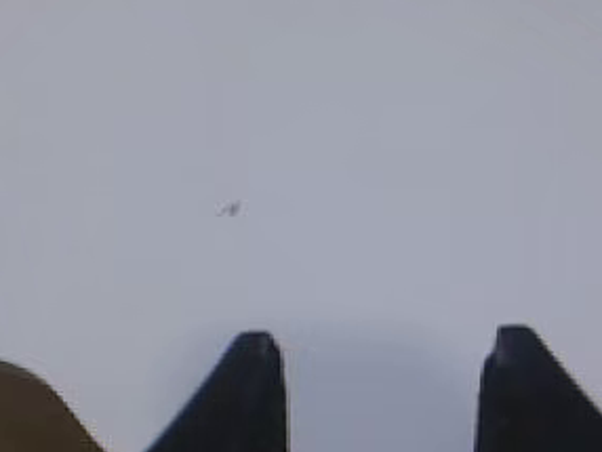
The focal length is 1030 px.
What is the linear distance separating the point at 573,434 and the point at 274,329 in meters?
0.274

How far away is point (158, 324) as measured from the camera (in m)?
0.370

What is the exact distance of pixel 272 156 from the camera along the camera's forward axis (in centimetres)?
39.2

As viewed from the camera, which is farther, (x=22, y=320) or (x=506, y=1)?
(x=506, y=1)

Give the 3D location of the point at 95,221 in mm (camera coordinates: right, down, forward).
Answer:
(-75, -2, 391)

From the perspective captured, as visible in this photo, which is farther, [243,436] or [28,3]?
[28,3]

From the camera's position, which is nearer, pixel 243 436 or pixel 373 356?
pixel 243 436

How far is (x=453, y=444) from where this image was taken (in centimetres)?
34.0

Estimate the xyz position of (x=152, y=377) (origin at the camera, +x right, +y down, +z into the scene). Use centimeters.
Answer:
(-5.0, 5.1, 36.3)

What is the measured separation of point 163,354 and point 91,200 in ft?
0.224

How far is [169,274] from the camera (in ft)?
1.240

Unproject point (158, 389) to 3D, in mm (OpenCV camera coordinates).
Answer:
(-47, 55, 361)

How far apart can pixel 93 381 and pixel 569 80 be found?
0.676 feet

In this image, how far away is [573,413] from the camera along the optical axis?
3.79 inches

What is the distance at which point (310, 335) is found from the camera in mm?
361

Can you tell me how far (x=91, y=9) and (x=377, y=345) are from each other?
0.189 metres

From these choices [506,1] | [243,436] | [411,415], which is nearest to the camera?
[243,436]

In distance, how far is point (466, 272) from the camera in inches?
14.29

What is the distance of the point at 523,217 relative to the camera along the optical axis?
36.9 cm

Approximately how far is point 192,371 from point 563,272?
13.2cm

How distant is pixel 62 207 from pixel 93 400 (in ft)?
0.249

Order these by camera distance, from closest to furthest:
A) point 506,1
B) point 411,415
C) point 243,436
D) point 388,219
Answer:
point 243,436
point 411,415
point 388,219
point 506,1

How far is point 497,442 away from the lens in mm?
104
